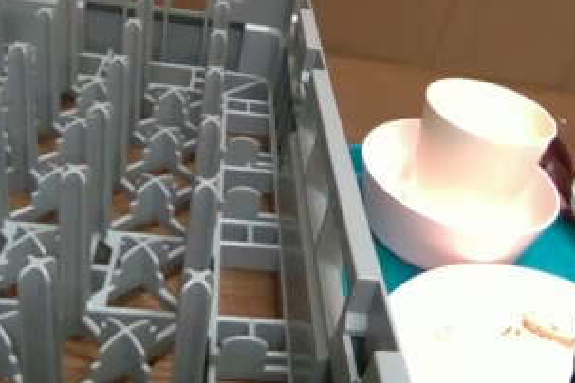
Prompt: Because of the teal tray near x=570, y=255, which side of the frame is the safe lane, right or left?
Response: left

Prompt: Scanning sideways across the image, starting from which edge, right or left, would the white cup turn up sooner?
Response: right

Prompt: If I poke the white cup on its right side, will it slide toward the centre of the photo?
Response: yes

